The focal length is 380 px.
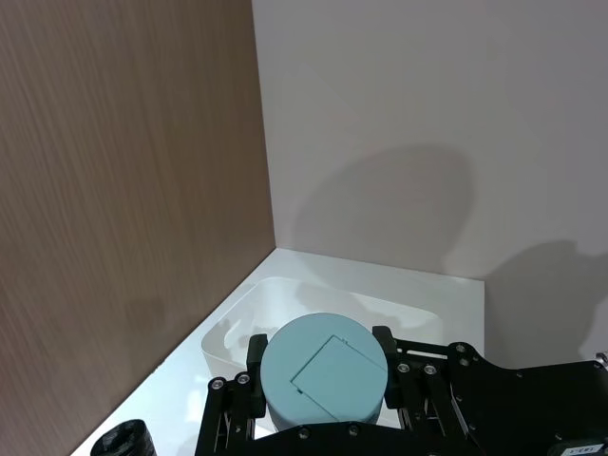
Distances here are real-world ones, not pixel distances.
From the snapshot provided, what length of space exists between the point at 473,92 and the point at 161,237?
22.83 inches

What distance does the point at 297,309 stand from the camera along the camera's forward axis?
0.642m

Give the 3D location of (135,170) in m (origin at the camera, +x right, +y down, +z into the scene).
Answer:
(-0.243, -0.075, 0.532)

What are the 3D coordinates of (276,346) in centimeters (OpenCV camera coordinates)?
(-1.3, 5.4, 16.3)

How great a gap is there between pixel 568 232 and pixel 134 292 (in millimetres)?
760

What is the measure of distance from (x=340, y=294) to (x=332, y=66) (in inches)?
16.83

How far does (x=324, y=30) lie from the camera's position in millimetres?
687

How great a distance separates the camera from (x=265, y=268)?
885 millimetres

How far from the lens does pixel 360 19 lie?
65.7 centimetres

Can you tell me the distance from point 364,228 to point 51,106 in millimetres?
615

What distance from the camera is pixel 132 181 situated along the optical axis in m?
0.529

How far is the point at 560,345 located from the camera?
0.792m

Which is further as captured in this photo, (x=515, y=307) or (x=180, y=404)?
(x=515, y=307)

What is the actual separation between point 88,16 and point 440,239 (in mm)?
702

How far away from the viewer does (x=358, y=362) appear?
157mm

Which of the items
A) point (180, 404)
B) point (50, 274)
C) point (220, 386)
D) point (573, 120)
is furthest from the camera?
point (573, 120)

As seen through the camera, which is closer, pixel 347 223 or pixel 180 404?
pixel 180 404

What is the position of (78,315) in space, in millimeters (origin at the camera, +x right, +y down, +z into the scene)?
(-294, 120, 480)

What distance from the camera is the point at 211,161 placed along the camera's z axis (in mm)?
682

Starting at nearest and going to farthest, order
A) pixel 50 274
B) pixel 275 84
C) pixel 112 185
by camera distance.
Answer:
pixel 50 274, pixel 112 185, pixel 275 84

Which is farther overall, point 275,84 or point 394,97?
point 275,84

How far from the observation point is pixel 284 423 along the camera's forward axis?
14.7 centimetres

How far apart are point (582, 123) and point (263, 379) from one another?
2.267 ft
